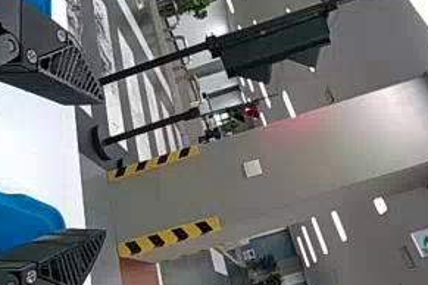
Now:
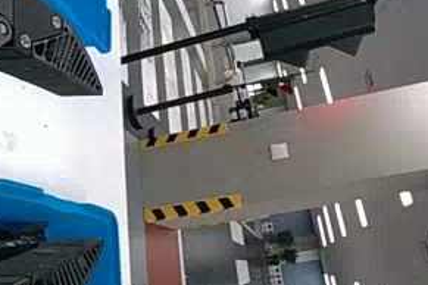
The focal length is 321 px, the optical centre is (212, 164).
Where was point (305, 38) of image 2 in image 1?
[264, 53]
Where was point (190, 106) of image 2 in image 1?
[158, 133]
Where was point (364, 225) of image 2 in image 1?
[343, 239]
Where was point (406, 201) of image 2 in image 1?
[381, 209]
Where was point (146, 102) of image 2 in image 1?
[112, 132]
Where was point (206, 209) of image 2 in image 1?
[184, 236]
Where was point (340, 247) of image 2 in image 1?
[323, 265]
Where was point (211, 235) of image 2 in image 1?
[192, 268]
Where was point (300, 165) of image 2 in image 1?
[275, 179]
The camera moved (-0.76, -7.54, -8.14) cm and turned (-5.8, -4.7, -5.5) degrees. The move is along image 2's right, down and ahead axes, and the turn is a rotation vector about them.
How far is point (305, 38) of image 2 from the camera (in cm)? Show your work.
Match in image 1: (264, 53)
Lens distortion: small
With the camera's turn undone = (264, 53) rotated by (5.8, 4.7, 5.5) degrees = (307, 20)
Shift in y = 20 − 38 = -18 px
Pixels from centre = 20 − 164 = -144 px
Depth = (focal length × move down − pixels from centre × move ahead) / shift = (321 × (-7.54) − (-144) × (-8.14)) / (-18) = (-2420.34 − 1172.16) / (-18) = -3592.5 / (-18) = 199.6 cm
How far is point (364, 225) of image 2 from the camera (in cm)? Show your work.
Match in image 1: (343, 239)
Lens distortion: small
With the camera's turn undone = (343, 239) rotated by (5.8, 4.7, 5.5) degrees = (365, 221)
Shift in y = 221 − 225 = -4 px, too small to triangulate
Depth ≈ 620.4 cm
